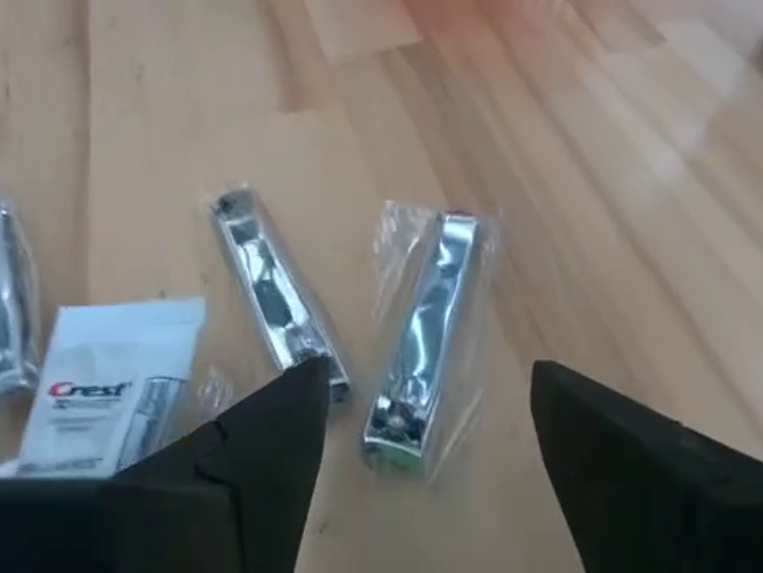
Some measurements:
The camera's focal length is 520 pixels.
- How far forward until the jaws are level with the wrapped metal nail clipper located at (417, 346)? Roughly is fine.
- Approx. 2 cm
